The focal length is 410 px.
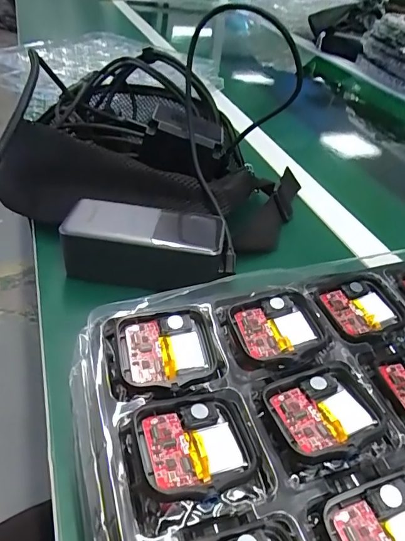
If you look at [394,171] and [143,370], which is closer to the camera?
[143,370]

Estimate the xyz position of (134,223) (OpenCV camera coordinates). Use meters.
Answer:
(-0.055, -0.038, 0.334)

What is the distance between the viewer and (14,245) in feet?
5.27

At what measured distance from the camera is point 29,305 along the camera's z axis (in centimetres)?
123.8

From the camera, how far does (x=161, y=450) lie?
15.1 cm

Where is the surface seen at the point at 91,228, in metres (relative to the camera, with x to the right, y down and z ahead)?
(-0.088, -0.034, 0.326)

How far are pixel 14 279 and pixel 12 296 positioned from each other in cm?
6.9

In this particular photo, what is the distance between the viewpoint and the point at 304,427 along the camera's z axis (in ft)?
0.54

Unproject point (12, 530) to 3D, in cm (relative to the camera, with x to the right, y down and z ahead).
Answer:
(-19.9, 27.3, 43.2)

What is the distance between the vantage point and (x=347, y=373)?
18.7cm

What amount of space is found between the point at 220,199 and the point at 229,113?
42.9cm

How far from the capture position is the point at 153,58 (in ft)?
1.55

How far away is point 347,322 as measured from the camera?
0.708ft

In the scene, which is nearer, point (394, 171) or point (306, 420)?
point (306, 420)

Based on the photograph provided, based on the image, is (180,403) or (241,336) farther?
(241,336)

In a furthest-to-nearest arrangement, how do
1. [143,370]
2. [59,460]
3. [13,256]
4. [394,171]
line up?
[13,256], [394,171], [59,460], [143,370]

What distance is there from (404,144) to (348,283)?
83.4cm

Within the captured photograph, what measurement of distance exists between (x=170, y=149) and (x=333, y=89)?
3.193 feet

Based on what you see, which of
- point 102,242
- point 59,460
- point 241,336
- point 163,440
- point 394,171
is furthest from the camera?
point 394,171

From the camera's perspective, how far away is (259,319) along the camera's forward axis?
0.21 m

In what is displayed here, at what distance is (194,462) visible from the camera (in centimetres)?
15.0

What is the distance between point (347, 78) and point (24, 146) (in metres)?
0.98

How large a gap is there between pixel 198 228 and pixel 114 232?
0.225 feet
